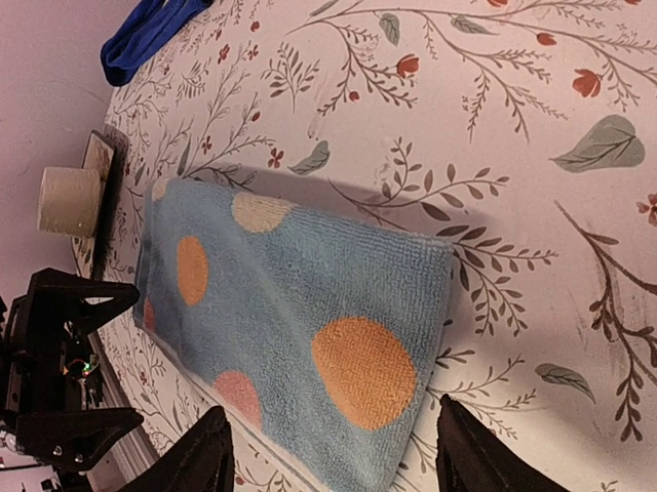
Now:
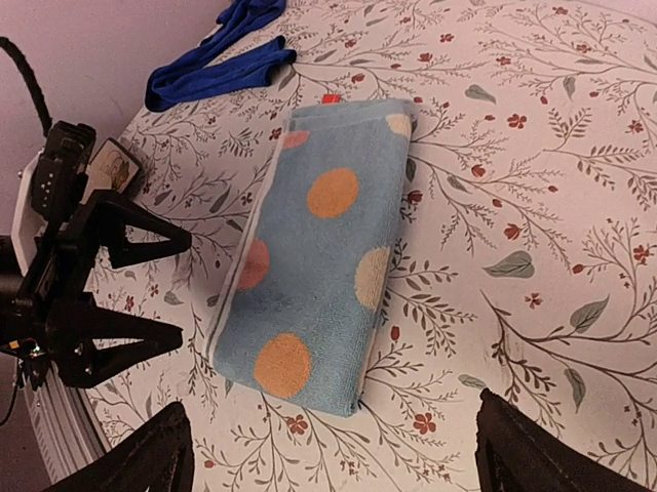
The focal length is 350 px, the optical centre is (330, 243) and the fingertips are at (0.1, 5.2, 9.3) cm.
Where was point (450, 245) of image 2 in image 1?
[483, 129]
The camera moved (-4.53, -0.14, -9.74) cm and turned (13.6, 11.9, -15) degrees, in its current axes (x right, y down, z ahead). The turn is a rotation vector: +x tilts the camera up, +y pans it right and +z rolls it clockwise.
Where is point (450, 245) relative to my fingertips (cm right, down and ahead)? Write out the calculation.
In image 1: (483, 129)
Lens distortion: too large to triangulate
Depth by eye ≈ 23.1 cm
Right of the camera ≈ 8.2 cm
Down from the camera ≈ 0.2 cm
From the fingertips = (right, down, depth) − fingertips = (8.2, 0.2, 23.1) − (0.1, 5.2, 9.3) = (8.1, -5.0, 13.8) cm
Between the fingers? no
